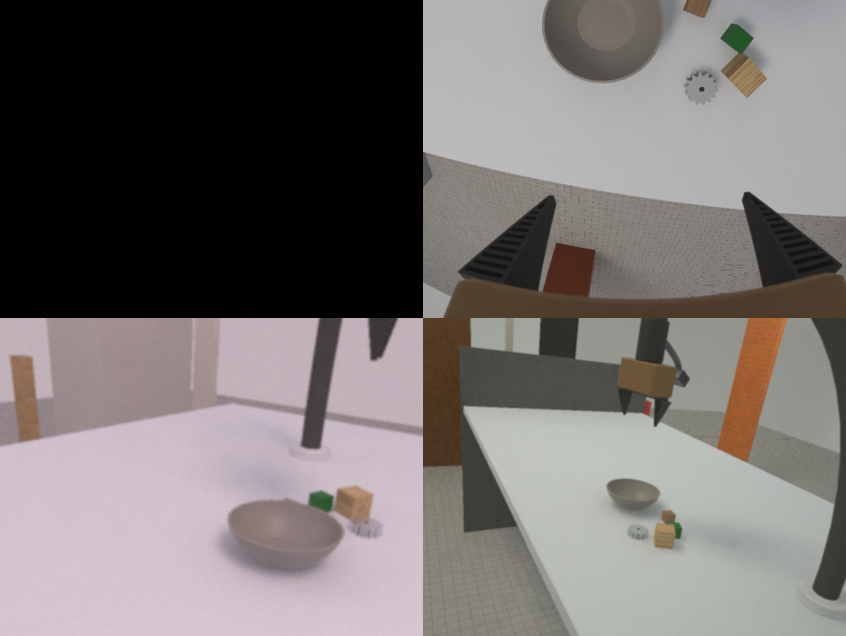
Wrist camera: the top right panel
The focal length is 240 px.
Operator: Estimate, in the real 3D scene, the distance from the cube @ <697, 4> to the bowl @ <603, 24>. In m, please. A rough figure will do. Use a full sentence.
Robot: The cube @ <697, 4> and the bowl @ <603, 24> sit about 0.11 metres from each other.
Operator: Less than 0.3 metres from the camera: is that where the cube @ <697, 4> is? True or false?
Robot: true
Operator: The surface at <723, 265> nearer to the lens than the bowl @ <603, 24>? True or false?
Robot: false
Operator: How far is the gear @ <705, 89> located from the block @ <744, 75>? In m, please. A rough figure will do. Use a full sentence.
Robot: A straight line from the gear @ <705, 89> to the block @ <744, 75> would be 0.06 metres long.
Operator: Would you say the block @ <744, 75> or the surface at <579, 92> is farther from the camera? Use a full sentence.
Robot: Measured from the camera, the farther of the block @ <744, 75> and the surface at <579, 92> is the surface at <579, 92>.
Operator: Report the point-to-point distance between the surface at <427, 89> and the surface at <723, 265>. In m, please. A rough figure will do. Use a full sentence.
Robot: The Euclidean distance from the surface at <427, 89> to the surface at <723, 265> measures 2.04 metres.
